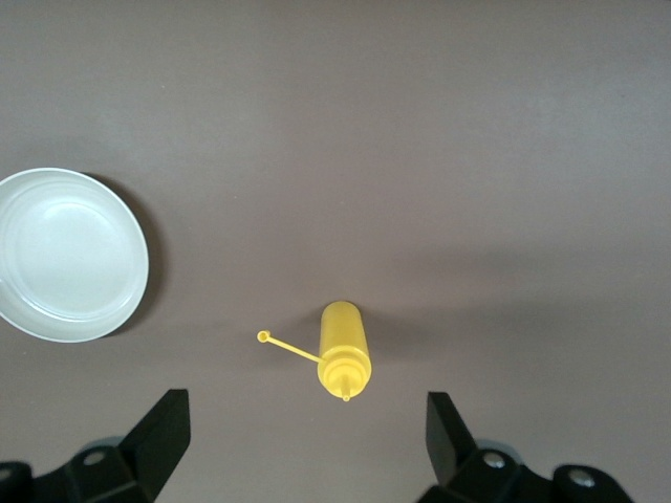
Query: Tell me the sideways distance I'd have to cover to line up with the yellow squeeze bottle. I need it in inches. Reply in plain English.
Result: About 0.7 inches to the right, I think.
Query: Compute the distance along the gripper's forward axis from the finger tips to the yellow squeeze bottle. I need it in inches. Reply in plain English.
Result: Looks like 6.7 inches.
